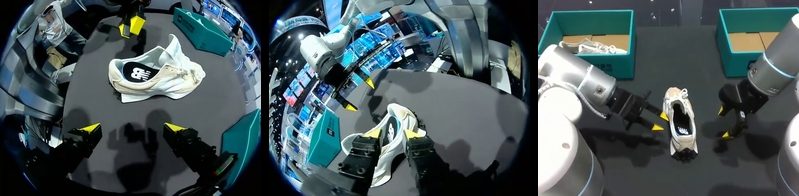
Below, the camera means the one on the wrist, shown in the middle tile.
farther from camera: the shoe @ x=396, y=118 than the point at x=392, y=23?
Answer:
no
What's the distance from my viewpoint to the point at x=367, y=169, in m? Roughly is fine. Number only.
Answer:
0.05
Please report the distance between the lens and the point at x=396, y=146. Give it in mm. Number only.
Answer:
148
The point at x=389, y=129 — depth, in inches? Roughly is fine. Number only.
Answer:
8
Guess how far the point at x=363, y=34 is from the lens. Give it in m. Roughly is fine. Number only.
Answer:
2.00
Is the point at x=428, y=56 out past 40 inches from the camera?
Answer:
yes
